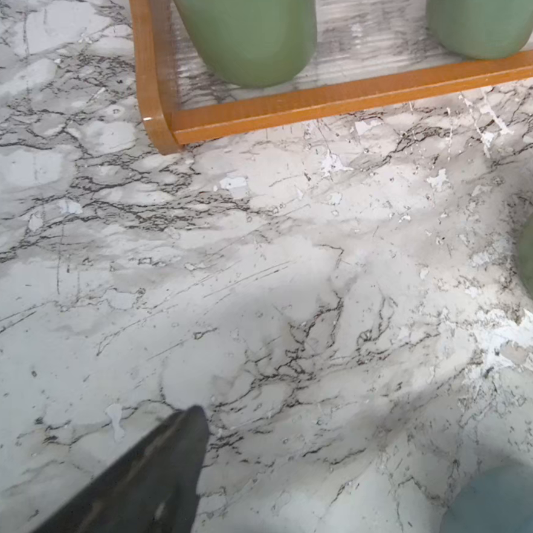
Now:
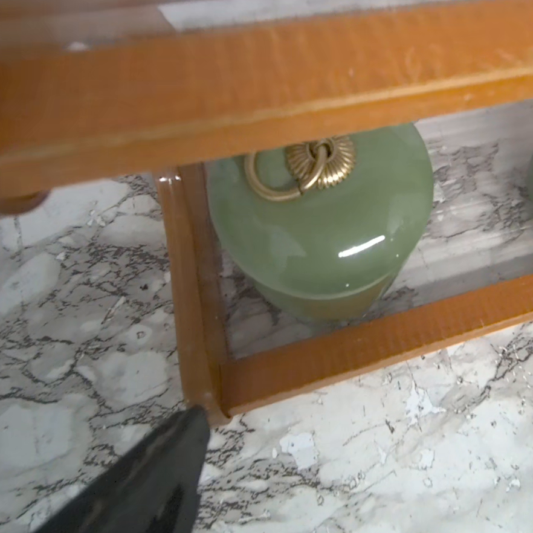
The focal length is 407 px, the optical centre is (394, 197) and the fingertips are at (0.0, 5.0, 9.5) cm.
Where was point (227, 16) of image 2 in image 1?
out of view
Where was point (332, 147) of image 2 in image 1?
out of view
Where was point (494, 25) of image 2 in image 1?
out of view
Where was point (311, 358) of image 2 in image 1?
[240, 108]
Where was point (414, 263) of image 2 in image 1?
[331, 69]
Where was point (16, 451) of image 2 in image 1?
[20, 177]
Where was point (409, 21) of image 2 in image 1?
out of view
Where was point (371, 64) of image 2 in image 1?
out of view
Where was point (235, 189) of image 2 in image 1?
out of view
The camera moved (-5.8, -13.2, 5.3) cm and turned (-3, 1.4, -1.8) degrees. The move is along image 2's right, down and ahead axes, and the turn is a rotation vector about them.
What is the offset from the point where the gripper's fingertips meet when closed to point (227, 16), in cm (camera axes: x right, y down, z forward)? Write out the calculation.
In image 1: out of view, so can't triangulate
Depth ≈ 7.7 cm
Right of the camera ≈ -3.2 cm
Down from the camera ≈ -3.2 cm
Offset = (right, down, depth) − fingertips = (-3.2, -3.2, 7.7) − (0.0, 5.0, 9.5) = (-3.2, -8.2, -1.8) cm
Between the fingers? no
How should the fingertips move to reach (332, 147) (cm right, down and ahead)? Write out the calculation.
In image 1: out of view, so can't triangulate
Depth ≈ 12.8 cm
Right of the camera = (x − centre x) × depth ÷ focal length = (332 − 394) × 12.8 ÷ 407 = -1.9 cm
Down from the camera = (y − centre y) × depth ÷ focal length = (147 − 197) × 12.8 ÷ 407 = -1.6 cm
Offset = (right, down, depth) − fingertips = (-1.9, -1.6, 12.8) − (0.0, 5.0, 9.5) = (-1.9, -6.6, 3.3) cm
Between the fingers? no
